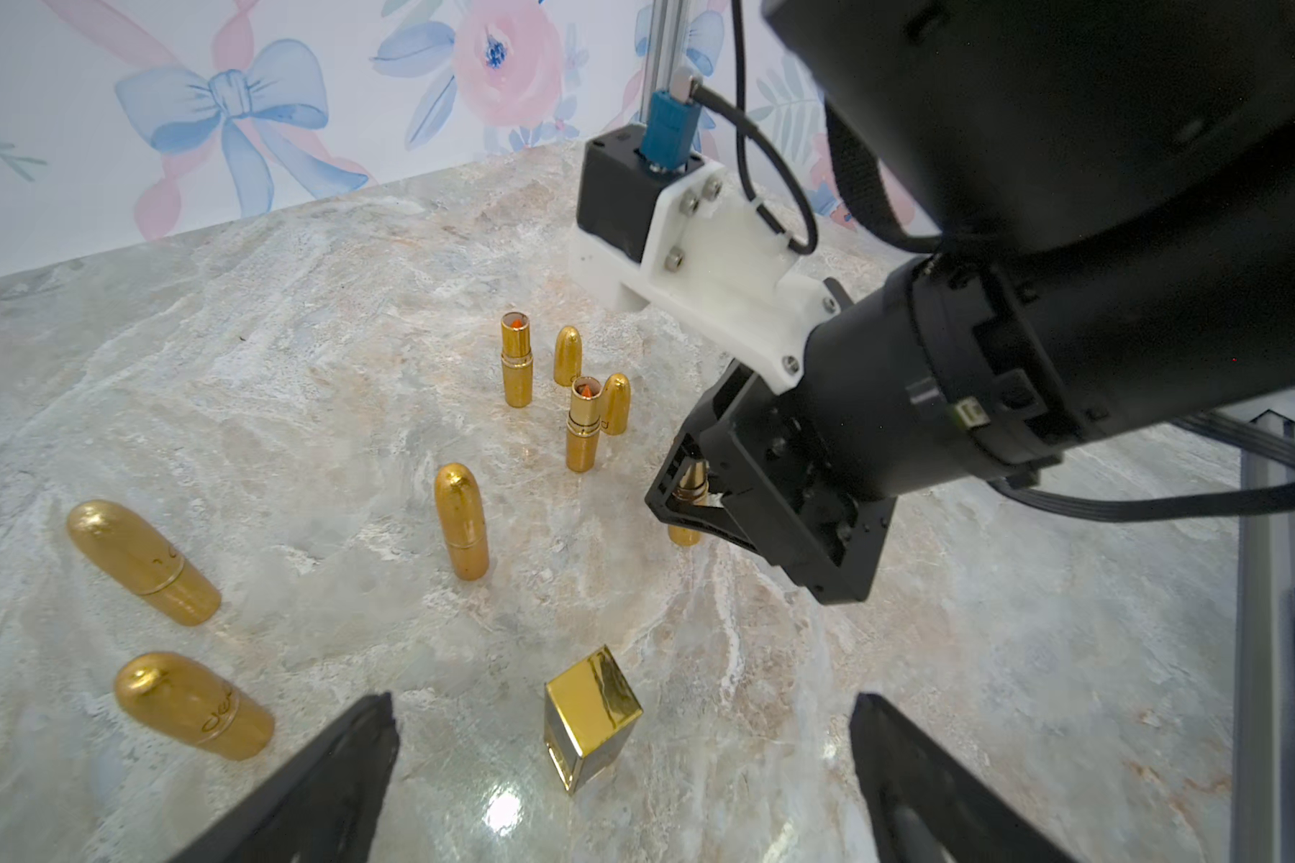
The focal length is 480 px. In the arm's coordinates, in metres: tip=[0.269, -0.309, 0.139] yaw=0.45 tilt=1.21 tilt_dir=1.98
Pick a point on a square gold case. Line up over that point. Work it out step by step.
Square gold case: at (593, 718)
Where the gripper would land: (588, 813)
Gap right in the picture ≈ -0.003 m
Gap up in the picture ≈ 0.012 m
Picture right, in the arm's axes = (cos(yaw), sin(yaw)) = (cos(0.45), sin(0.45)) = (0.900, 0.435)
Picture up, in the arm's axes = (-sin(yaw), cos(yaw)) = (-0.435, 0.900)
Move = gap right × picture right + gap up × picture up = -0.003 × (0.900, 0.435) + 0.012 × (-0.435, 0.900) = (-0.008, 0.009) m
Target = tip + move = (0.269, -0.309) + (-0.008, 0.009) = (0.261, -0.300) m
Length of the move = √((-0.008)² + 0.009²) = 0.012 m
Lined up before the move (within 0.02 m)? 0.012 < 0.02, so yes
